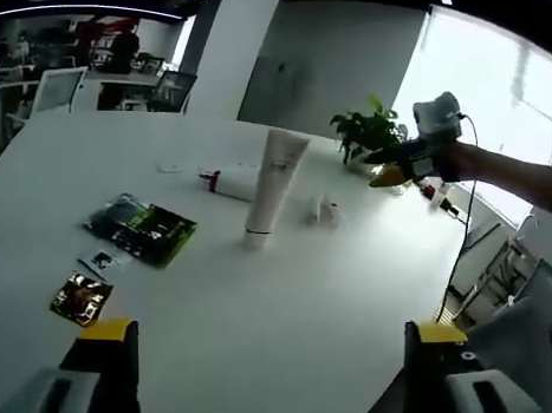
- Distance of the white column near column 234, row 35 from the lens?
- 2402 mm.
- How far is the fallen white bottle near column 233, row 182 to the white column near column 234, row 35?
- 2753 mm.
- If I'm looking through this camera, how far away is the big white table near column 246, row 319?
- 272 mm.
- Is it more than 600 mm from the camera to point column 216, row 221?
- No.
